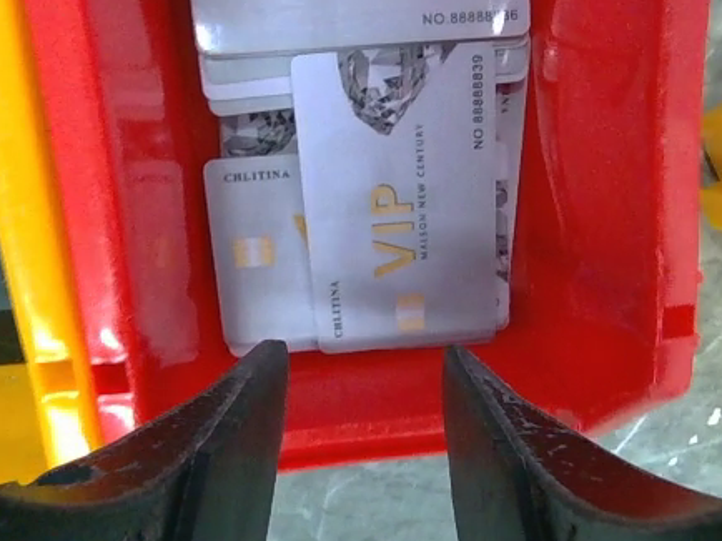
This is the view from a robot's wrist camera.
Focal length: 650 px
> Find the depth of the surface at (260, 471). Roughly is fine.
approx. 5 inches
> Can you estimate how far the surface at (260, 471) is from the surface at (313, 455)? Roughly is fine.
approx. 2 inches
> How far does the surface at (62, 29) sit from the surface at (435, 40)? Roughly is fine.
approx. 4 inches
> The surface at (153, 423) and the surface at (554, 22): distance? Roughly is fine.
approx. 5 inches
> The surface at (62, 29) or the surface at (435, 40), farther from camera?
the surface at (435, 40)
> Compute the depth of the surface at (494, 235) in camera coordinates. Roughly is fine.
approx. 8 inches
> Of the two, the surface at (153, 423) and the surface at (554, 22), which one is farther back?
the surface at (554, 22)
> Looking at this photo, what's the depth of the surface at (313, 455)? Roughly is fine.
approx. 7 inches
